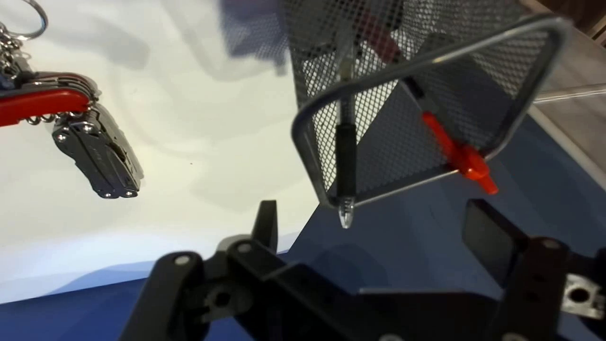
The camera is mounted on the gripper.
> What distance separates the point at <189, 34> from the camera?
Depth: 0.198m.
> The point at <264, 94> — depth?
Roughly 0.257m from the viewpoint.
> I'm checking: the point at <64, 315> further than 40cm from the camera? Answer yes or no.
Yes
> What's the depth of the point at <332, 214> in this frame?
Roughly 0.670m.
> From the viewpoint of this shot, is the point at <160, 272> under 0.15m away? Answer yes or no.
Yes
